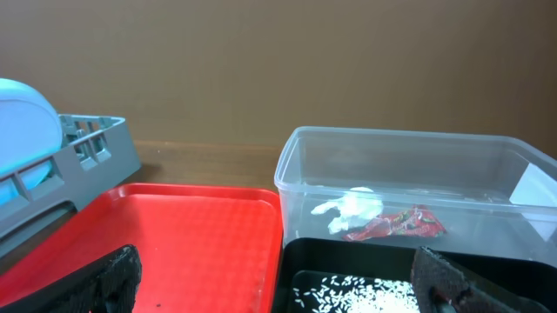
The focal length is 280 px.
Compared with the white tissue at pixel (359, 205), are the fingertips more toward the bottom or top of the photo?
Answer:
bottom
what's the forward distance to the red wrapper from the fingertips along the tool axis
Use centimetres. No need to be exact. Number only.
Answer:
15
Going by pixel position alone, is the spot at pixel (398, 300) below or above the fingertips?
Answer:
below
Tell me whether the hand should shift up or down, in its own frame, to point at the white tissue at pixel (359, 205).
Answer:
down
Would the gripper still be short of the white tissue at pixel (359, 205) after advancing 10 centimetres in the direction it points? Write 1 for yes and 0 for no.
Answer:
1
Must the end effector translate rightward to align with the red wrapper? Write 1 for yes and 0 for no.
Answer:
1
